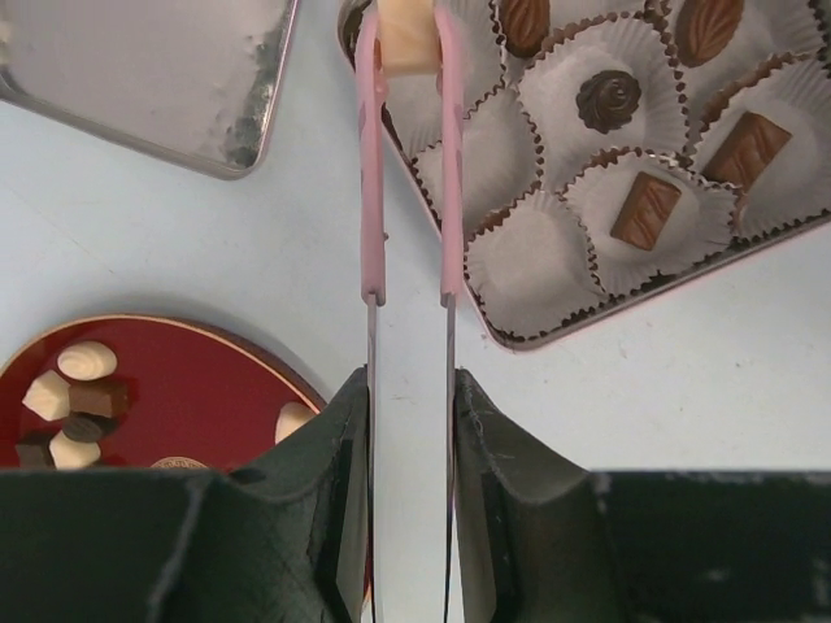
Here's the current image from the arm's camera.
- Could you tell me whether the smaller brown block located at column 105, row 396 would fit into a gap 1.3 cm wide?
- No.
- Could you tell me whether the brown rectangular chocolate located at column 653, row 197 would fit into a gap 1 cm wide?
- No.
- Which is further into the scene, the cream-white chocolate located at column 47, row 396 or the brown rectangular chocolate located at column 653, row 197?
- The cream-white chocolate.
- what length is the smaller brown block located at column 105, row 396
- 3.7 cm.
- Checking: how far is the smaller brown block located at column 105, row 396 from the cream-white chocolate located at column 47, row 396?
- 4.6 cm.
